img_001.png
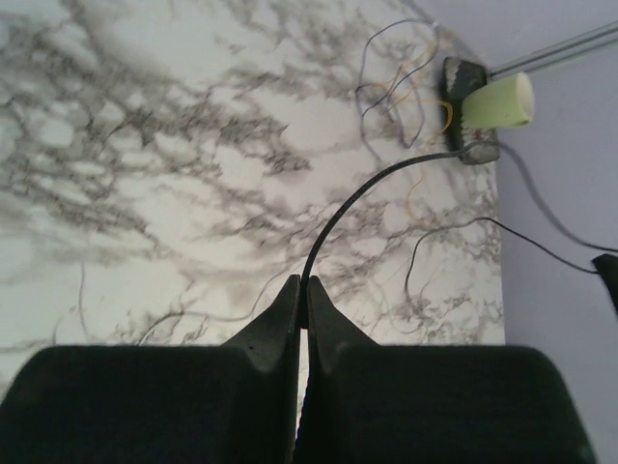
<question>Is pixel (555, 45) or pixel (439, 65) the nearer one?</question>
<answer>Pixel (439, 65).</answer>
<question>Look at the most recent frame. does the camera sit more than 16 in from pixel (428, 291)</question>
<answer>Yep.</answer>
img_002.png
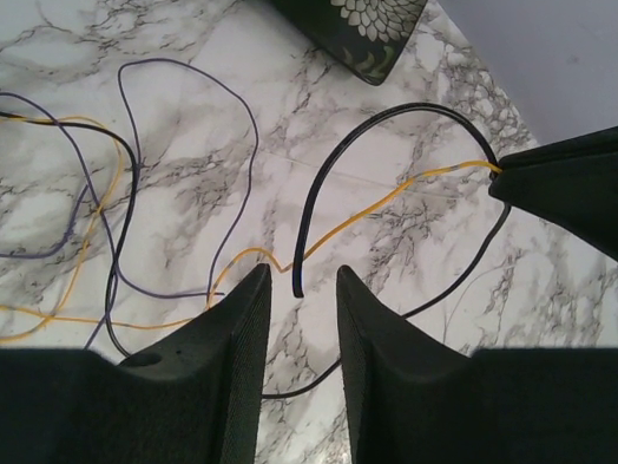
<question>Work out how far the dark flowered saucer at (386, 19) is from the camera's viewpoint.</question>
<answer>Approx. 18.5 in.</answer>
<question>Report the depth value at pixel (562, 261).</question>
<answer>Approx. 21.4 in.</answer>
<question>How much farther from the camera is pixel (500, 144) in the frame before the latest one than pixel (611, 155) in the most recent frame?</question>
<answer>30.0 in.</answer>
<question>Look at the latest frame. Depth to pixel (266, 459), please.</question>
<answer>Approx. 12.2 in.</answer>
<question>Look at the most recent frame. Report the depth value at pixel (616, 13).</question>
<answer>Approx. 20.4 in.</answer>
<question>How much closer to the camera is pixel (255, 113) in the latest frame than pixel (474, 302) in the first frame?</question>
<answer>13.3 in.</answer>
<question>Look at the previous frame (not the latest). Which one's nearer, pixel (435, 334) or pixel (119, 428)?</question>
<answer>Pixel (119, 428).</answer>
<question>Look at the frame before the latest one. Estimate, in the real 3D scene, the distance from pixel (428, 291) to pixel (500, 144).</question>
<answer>Approx. 20.1 in.</answer>
